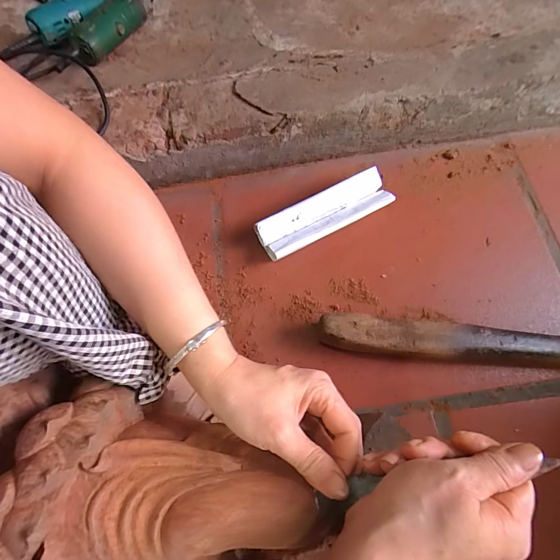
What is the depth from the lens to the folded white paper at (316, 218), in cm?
53.2
